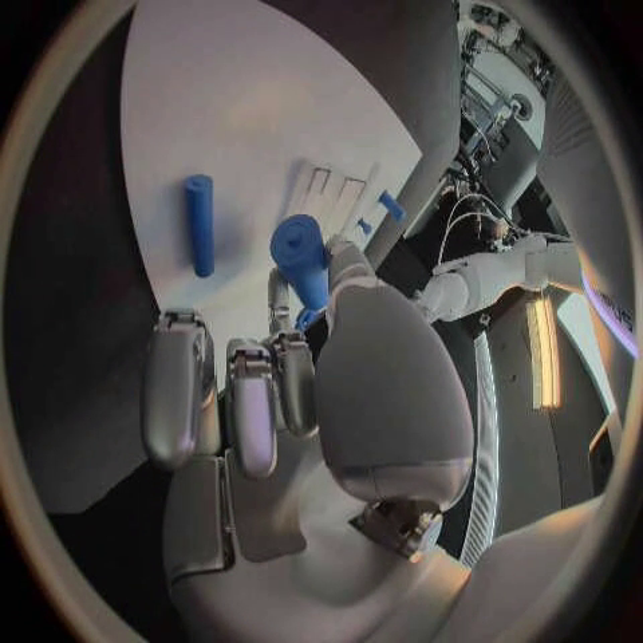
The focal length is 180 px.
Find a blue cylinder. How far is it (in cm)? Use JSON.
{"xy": [197, 188], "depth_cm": 6.5}
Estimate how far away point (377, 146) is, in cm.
15.7
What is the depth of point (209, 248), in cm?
9.0
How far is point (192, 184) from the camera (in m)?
0.06
